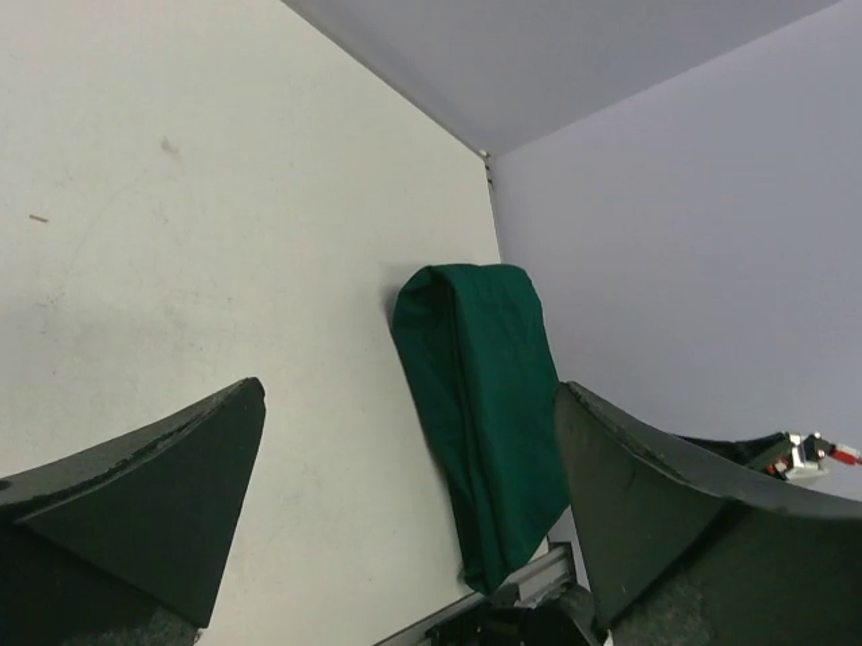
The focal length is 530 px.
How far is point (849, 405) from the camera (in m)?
0.694
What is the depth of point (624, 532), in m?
0.097
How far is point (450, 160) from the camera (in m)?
0.835
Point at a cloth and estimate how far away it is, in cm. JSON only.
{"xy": [468, 323], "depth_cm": 59.3}
